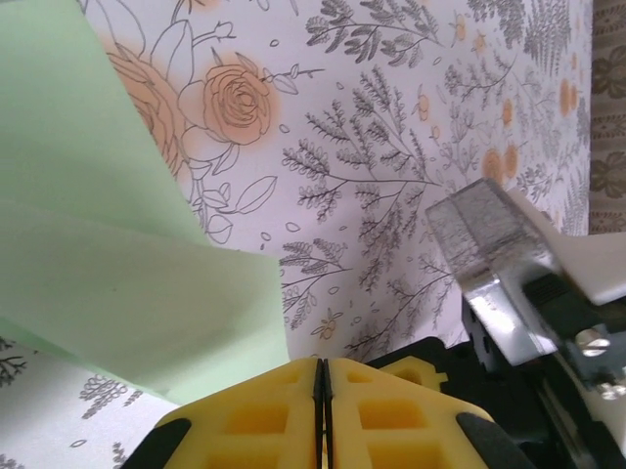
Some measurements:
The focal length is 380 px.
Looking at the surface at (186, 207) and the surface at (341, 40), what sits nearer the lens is the surface at (186, 207).
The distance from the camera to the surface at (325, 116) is 15.6 cm.
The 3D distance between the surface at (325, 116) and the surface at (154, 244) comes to 8.9 cm.
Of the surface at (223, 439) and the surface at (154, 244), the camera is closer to the surface at (223, 439).
